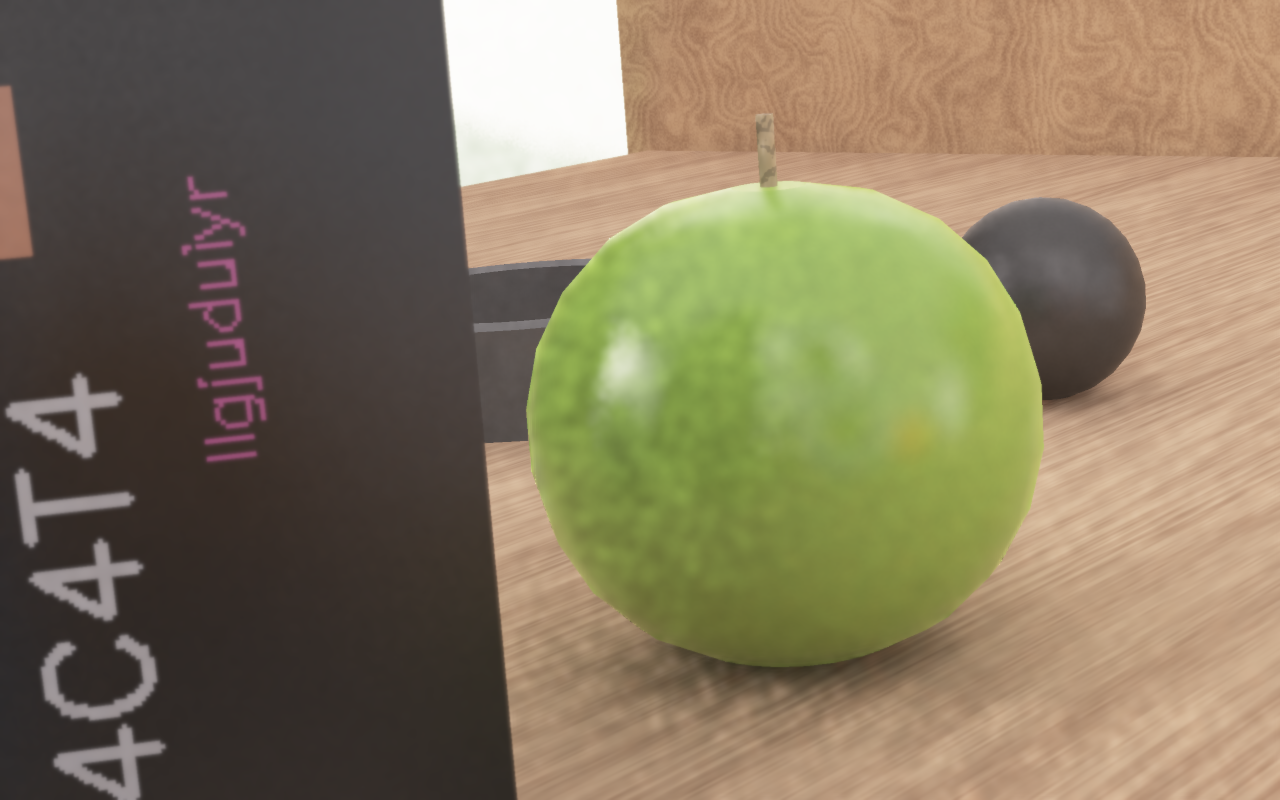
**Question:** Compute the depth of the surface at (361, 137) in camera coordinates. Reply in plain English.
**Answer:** The surface at (361, 137) is at a depth of 16 centimeters.

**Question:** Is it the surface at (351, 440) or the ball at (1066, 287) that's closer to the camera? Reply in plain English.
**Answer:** In the comparison between the surface at (351, 440) and the ball at (1066, 287), the closer to the camera is the surface at (351, 440).

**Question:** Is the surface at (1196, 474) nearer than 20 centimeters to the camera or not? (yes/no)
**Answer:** No

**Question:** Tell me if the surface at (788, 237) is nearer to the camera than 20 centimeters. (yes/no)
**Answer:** No

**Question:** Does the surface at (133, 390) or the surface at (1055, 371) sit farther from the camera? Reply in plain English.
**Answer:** Ranking the surface at (133, 390) and the surface at (1055, 371) by depth, the farther comes out as the surface at (1055, 371).

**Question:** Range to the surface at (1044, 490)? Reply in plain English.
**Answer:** Measured from the camera, the surface at (1044, 490) is 41 centimeters away.

